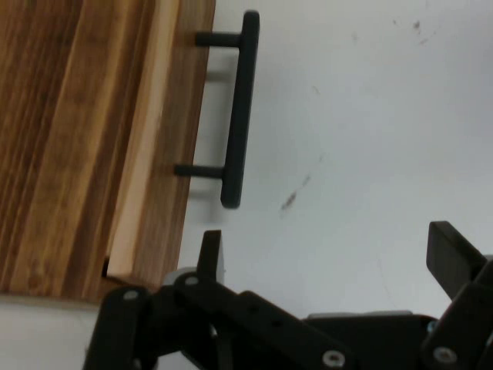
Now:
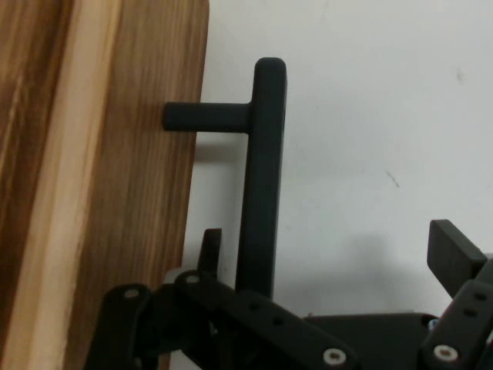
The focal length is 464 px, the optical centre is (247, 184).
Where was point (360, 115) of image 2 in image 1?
[299, 57]
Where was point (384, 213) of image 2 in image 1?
[308, 104]
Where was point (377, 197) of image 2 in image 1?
[306, 97]
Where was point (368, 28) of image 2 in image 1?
[306, 13]
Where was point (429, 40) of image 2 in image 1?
[337, 20]
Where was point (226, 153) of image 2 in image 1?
[224, 75]
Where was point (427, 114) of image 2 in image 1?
[334, 57]
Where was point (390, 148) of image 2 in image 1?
[313, 73]
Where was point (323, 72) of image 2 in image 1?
[280, 34]
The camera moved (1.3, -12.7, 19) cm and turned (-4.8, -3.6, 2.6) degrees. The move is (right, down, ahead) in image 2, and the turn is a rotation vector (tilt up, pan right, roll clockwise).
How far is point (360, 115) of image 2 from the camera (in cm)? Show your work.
Same point in image 1: (299, 57)
Lens distortion: small
Without the rotation = (299, 57) rotated by (4.8, 3.6, -2.6) degrees = (324, 10)
Shift in y = 10 - 115 = -105 px
Pixels from centre = 10 - 184 = -174 px
Depth = (focal length × move down - pixels from centre × move ahead) / shift = (464 × (-12.7) - (-174) × 19) / (-105) = (-5892.8 - (-3306)) / (-105) = -2586.8 / (-105) = 24.6 cm
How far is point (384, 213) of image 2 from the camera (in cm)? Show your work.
Same point in image 1: (308, 104)
Lens distortion: small
Without the rotation = (308, 104) rotated by (4.8, 3.6, -2.6) degrees = (335, 59)
Shift in y = 59 - 213 = -154 px
Pixels from centre = 59 - 184 = -125 px
Depth = (focal length × move down - pixels from centre × move ahead) / shift = (464 × (-12.7) - (-125) × 19) / (-154) = (-5892.8 - (-2375)) / (-154) = -3517.8 / (-154) = 22.8 cm
